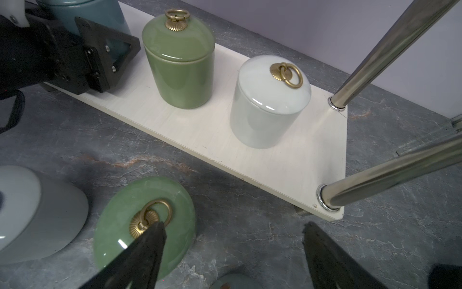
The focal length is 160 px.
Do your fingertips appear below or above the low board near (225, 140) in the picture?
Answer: In the picture, the fingertips are below the low board near (225, 140).
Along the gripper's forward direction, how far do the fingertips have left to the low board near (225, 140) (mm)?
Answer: 126 millimetres more.
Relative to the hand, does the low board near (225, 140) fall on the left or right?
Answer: Hmm, left.
